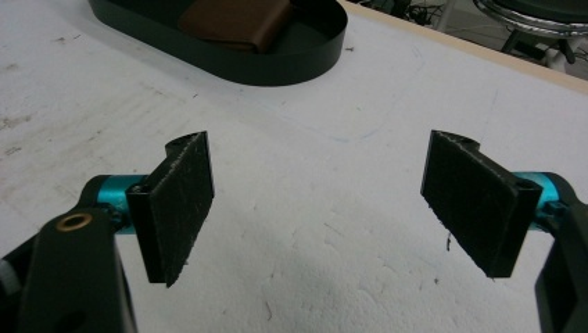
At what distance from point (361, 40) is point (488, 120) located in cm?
14.8

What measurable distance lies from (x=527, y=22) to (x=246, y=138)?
0.889 meters

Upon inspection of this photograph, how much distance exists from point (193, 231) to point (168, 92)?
0.601ft

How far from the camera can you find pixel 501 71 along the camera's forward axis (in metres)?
0.295

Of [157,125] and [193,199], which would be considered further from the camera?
[157,125]

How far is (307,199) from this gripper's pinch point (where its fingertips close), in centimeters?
7.4

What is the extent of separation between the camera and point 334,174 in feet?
0.654

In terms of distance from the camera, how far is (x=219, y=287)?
0.148 metres

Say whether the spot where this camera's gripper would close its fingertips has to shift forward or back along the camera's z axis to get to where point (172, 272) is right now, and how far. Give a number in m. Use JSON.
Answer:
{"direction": "back", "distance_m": 0.032}

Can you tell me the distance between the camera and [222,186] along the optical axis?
18.7 centimetres

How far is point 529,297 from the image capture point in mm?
154

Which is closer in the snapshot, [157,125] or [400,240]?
[400,240]

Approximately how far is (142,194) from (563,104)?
34.2 cm

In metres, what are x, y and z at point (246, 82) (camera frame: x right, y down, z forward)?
(-0.040, -0.071, 0.255)

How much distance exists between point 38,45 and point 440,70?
1.242 feet

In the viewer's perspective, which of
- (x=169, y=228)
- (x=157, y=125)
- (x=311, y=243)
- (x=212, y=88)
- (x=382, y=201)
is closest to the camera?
(x=169, y=228)

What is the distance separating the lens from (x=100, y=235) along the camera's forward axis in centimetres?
6.2

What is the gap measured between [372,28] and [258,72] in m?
0.168

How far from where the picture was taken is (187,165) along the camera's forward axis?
93 mm

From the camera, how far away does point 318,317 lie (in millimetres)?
142

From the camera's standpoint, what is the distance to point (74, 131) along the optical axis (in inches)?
8.28

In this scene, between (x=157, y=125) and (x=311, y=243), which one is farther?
(x=157, y=125)

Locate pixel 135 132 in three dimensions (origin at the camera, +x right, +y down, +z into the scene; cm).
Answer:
(-11.2, -2.4, 21.3)

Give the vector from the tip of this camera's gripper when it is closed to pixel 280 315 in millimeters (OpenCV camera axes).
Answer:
(-15, 64, 29)

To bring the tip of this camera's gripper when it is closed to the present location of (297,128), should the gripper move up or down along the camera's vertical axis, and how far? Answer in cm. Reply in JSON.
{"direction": "up", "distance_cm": 3.5}

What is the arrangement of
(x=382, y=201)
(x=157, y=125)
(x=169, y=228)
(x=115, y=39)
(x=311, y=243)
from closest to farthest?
1. (x=169, y=228)
2. (x=311, y=243)
3. (x=382, y=201)
4. (x=157, y=125)
5. (x=115, y=39)

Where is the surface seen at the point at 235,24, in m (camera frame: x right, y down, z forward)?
(-0.051, -0.124, 0.262)
